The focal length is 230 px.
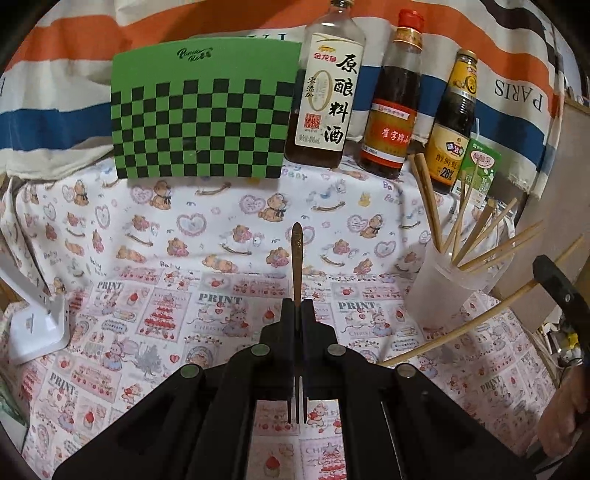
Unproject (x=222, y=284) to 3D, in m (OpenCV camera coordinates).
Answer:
(-0.091, 0.049, 0.278)

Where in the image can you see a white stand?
(40, 325)

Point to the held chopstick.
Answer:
[460,328]

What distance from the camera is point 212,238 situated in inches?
10.27

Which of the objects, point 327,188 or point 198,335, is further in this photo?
point 327,188

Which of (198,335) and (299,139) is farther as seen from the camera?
(299,139)

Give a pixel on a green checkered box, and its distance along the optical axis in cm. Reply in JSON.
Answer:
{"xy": [201, 114], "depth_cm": 15.7}

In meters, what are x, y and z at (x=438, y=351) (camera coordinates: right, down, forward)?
(0.189, 0.136, 0.226)

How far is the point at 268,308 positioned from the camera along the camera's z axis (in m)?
0.26

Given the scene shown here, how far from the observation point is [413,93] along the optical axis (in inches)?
8.25

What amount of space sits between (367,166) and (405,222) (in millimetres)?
94

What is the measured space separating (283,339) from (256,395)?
26 millimetres

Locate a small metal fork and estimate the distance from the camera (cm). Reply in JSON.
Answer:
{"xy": [297, 254], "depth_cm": 14.8}

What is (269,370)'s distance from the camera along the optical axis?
0.07m

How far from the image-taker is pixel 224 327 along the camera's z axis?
227 millimetres

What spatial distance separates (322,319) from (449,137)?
0.30 meters

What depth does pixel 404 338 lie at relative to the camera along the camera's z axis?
0.24 m

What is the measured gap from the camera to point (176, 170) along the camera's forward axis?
7.28 inches

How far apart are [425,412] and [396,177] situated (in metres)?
0.29

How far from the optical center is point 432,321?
254mm

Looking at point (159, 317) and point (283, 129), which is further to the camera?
point (159, 317)
